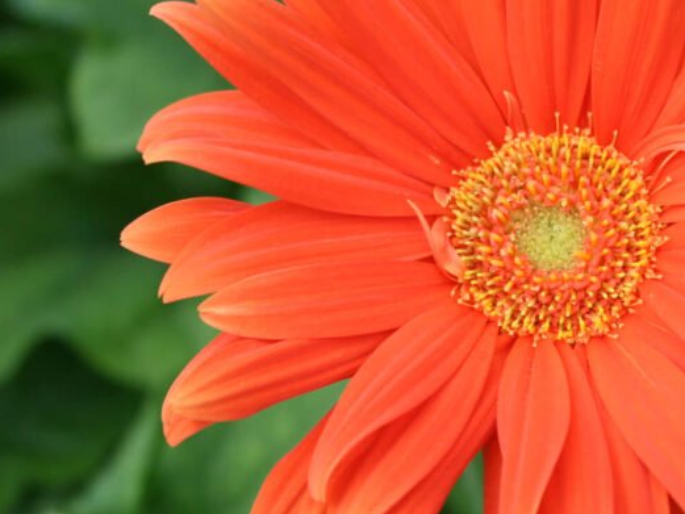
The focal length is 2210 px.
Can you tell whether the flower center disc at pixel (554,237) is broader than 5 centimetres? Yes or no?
no
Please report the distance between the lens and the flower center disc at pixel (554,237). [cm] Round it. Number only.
26
